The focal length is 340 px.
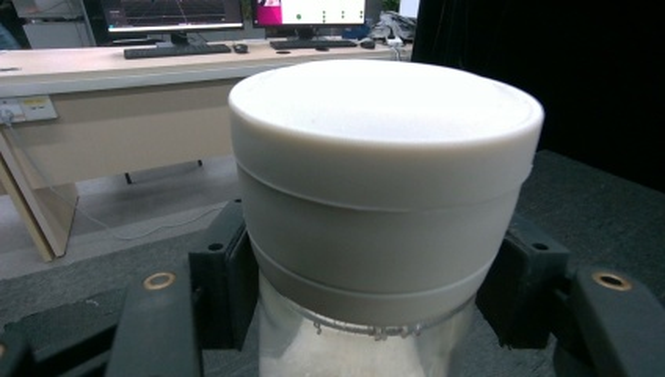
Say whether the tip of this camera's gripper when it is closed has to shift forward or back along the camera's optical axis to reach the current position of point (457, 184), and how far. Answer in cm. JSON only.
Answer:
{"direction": "back", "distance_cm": 6.7}

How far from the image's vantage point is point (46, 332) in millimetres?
180

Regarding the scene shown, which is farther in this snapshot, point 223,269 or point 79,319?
point 79,319

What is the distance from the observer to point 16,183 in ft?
3.97

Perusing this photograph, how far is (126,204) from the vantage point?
1778mm

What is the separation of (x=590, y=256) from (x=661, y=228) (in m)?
0.09

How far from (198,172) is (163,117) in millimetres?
775

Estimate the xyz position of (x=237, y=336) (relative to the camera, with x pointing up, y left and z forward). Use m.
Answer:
(-0.033, 0.021, 0.076)

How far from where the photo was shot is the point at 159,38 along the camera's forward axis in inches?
65.89

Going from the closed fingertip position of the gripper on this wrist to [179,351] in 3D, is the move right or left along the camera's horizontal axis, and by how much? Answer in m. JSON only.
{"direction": "left", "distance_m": 0.032}

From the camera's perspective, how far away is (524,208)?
291 mm

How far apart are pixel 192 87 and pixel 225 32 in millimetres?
607

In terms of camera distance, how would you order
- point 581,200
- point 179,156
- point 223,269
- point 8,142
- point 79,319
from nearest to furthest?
point 223,269, point 79,319, point 581,200, point 8,142, point 179,156

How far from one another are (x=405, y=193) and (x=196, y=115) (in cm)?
153.8

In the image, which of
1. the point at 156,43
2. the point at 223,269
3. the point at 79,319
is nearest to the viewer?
the point at 223,269

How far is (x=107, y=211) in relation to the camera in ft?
5.67

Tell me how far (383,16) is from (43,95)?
5.445 ft

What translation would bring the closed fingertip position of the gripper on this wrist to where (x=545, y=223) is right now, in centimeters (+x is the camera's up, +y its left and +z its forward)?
(-2.1, -16.1, 15.8)

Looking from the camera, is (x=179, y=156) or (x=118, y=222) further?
(x=118, y=222)

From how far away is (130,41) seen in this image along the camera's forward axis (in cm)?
159.6

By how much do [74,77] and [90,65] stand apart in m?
0.13

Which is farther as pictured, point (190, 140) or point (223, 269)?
point (190, 140)

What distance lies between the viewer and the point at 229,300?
7.2cm

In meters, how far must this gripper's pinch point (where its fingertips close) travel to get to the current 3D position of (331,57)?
1.59

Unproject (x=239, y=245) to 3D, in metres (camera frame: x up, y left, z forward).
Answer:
(-0.012, 0.020, 0.074)

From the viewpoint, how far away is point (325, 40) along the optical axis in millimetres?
1812

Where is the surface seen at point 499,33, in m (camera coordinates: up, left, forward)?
(0.558, -0.603, 1.219)
